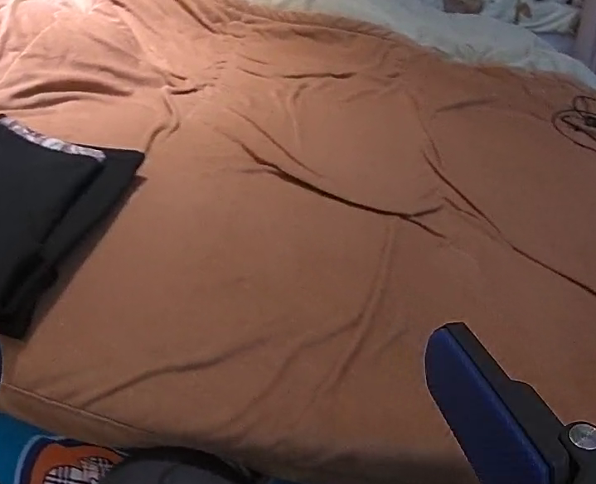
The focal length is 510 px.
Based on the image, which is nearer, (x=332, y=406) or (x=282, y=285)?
(x=332, y=406)

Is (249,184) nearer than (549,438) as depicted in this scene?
No

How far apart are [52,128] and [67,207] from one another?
24.9 cm

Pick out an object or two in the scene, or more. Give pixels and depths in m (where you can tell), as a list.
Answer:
- brown bedspread (330,231): 0.568 m
- coiled black cable (595,128)

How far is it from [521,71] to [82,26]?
40.75 inches

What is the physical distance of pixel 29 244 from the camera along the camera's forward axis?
407 mm

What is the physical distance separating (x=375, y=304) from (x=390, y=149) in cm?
36.1

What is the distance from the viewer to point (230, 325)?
0.427m

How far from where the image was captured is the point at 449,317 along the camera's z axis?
48.4 centimetres

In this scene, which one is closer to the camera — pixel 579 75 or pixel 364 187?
pixel 364 187

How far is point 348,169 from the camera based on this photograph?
27.22 inches

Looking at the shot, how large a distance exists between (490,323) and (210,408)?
28.7cm

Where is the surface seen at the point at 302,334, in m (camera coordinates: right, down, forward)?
(0.005, 0.079, 0.436)

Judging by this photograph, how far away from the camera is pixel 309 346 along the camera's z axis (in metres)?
0.427

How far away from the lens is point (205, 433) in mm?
348

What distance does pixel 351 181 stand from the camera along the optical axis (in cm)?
66.4

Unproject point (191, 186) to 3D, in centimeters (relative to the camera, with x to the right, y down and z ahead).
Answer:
(-12.4, -6.4, 59.0)

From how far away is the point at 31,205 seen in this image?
457 mm
